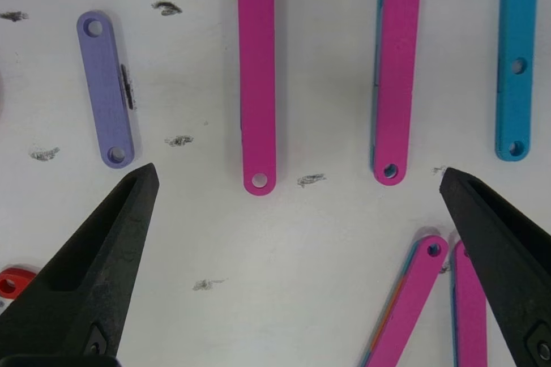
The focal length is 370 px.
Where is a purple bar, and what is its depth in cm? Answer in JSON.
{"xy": [106, 89], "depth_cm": 20.9}
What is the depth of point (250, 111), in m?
0.212
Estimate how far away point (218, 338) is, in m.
0.257
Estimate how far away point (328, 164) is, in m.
0.234
